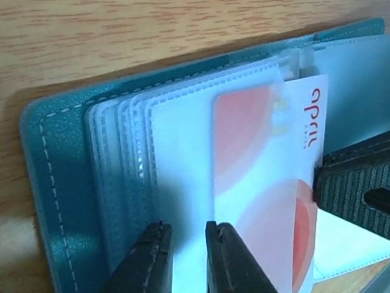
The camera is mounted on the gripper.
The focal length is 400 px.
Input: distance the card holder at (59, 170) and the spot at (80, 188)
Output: 0.006m.
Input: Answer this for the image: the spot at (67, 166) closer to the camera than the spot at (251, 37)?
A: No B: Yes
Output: B
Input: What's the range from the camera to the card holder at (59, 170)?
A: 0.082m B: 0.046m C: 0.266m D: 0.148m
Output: A
